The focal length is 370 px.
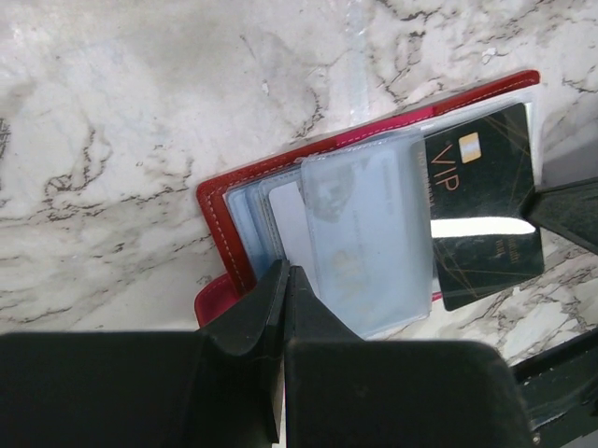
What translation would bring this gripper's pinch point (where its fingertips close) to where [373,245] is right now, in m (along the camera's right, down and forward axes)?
(0.038, -0.011, 0.010)

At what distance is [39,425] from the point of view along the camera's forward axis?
0.093ft

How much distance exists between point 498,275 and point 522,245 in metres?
0.019

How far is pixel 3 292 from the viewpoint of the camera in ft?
0.422

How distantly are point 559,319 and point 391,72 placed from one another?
230 mm

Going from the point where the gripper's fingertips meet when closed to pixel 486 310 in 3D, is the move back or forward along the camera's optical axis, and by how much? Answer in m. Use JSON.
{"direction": "forward", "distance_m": 0.078}

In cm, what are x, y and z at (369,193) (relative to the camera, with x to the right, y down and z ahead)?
(2.8, -1.4, 15.0)

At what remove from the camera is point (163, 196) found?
13.4cm

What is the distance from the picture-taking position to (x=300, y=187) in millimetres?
142

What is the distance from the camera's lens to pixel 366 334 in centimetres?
17.8

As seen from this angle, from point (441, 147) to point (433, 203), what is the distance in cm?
2.4

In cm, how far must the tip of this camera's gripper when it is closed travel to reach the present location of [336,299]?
3.0

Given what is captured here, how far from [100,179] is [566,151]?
224 millimetres

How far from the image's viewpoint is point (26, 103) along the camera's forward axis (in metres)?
0.109

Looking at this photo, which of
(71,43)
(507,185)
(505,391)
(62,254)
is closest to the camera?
(505,391)

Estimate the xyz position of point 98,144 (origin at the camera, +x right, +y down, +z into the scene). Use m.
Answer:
(-0.067, -0.028, 0.120)

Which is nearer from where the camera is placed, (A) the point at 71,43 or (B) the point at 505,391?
(B) the point at 505,391

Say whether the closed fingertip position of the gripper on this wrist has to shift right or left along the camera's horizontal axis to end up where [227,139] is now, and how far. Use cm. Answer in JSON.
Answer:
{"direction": "left", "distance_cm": 2.1}

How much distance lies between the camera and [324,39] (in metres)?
0.131

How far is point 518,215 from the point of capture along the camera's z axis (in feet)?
0.552

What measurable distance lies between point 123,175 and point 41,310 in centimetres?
6.1

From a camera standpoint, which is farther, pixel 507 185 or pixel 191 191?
pixel 507 185

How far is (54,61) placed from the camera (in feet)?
0.353

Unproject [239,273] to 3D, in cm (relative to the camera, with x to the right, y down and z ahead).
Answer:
(-2.6, 1.9, 15.2)

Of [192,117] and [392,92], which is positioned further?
[392,92]

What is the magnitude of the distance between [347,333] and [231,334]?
0.025m

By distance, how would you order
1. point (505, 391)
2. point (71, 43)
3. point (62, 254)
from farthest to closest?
point (62, 254) > point (71, 43) > point (505, 391)
